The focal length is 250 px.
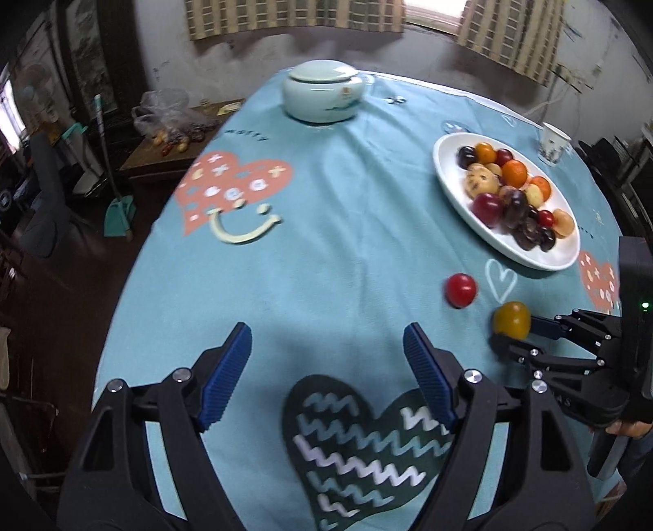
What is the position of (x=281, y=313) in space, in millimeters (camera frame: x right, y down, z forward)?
(-37, 45, 201)

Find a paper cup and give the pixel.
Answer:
(553, 143)

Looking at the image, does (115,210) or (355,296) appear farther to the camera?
(115,210)

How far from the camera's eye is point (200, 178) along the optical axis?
275mm

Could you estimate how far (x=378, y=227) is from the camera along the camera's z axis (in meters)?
0.25

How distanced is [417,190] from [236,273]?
22.1cm

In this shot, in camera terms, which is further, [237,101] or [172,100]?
[237,101]

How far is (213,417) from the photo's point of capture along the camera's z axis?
6.6 cm

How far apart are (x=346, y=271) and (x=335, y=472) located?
0.559ft

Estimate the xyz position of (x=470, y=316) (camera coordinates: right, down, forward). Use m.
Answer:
(0.135, 0.054, 0.203)

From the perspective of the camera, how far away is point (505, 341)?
0.542 feet

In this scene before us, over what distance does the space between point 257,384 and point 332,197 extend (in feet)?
0.65

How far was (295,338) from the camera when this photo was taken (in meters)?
0.19

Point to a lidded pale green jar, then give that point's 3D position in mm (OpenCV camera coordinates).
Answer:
(323,96), at (-5, -233, 307)

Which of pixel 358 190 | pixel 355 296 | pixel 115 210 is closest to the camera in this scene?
pixel 355 296

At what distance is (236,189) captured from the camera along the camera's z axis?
26.8cm

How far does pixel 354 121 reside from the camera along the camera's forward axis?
0.36 meters

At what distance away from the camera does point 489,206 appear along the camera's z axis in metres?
0.23

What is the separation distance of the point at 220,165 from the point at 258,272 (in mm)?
165
